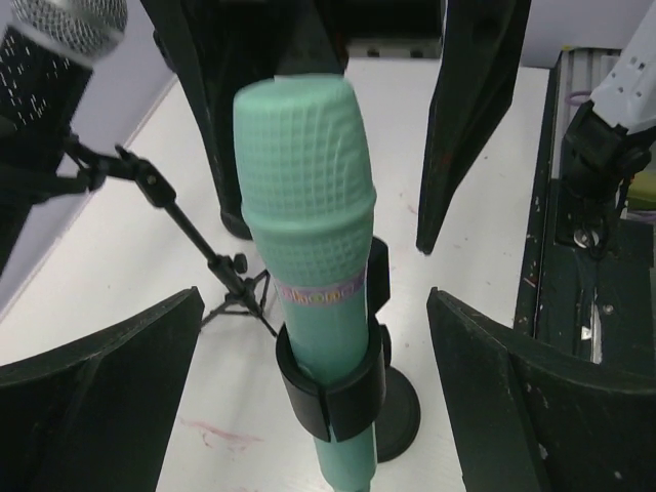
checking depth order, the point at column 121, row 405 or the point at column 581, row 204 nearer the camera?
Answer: The point at column 121, row 405
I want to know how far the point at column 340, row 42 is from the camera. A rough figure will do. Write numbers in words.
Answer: Eighteen centimetres
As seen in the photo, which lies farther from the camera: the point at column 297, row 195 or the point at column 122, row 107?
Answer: The point at column 122, row 107
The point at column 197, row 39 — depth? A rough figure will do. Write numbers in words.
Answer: Fifteen centimetres
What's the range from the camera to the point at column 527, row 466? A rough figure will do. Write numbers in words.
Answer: Eight centimetres
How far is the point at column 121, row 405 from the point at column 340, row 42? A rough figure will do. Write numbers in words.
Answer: Sixteen centimetres
